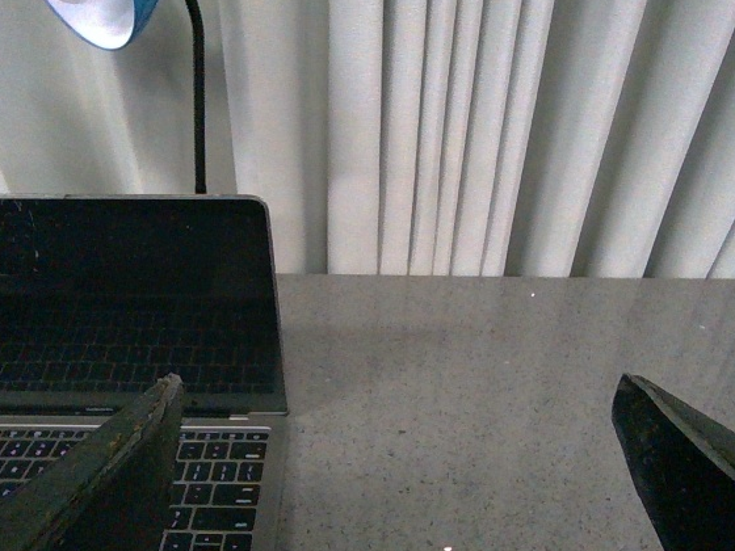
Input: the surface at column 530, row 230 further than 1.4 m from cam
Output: no
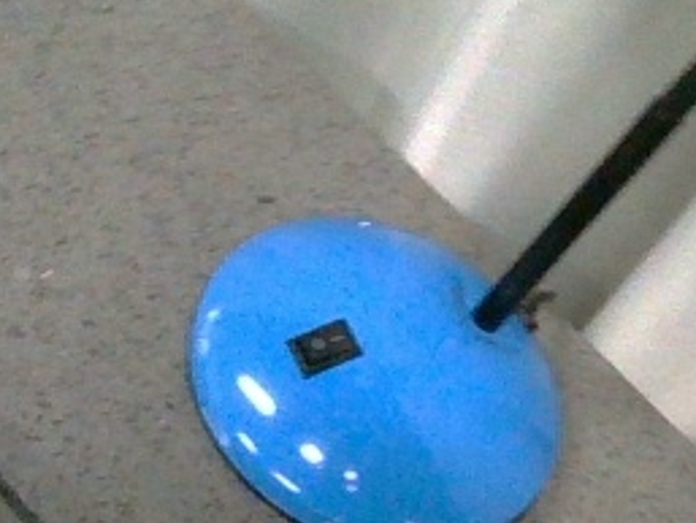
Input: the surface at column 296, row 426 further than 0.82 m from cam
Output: no
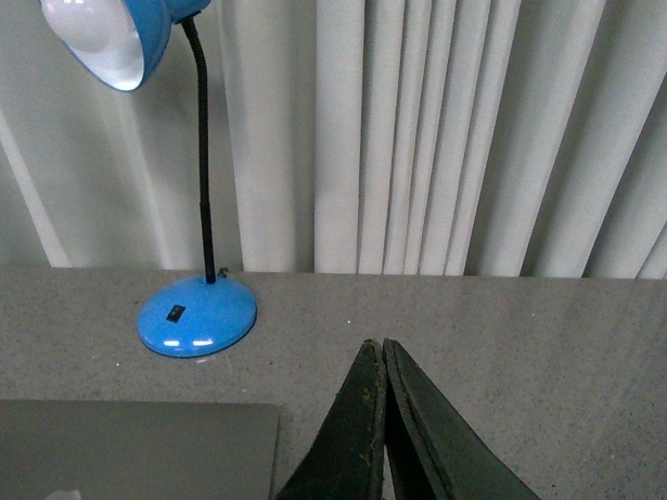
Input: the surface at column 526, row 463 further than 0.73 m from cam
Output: no
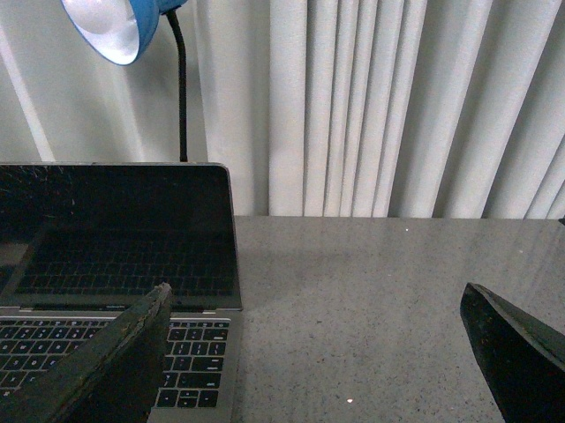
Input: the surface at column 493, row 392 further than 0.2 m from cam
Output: no
